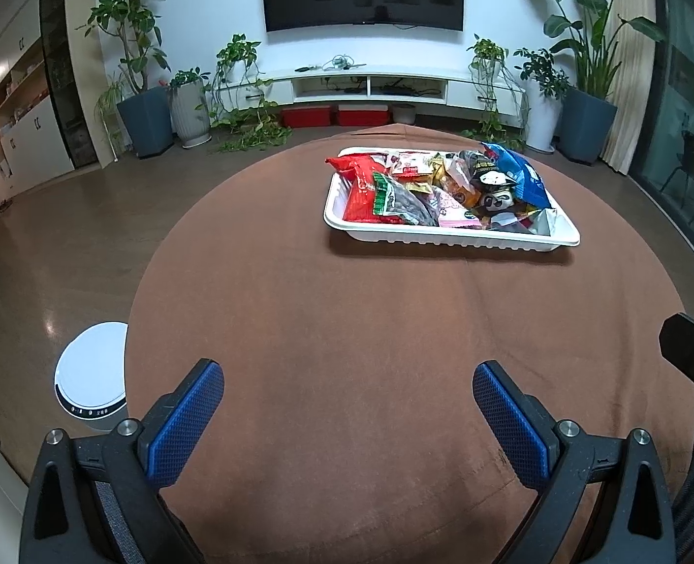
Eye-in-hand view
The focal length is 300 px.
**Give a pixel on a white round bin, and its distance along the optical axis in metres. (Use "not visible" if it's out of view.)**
<92, 372>, 0.369m

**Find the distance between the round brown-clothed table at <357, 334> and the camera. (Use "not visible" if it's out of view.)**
0.229m

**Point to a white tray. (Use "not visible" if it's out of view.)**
<449, 237>

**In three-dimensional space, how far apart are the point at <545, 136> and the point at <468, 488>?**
2.288m

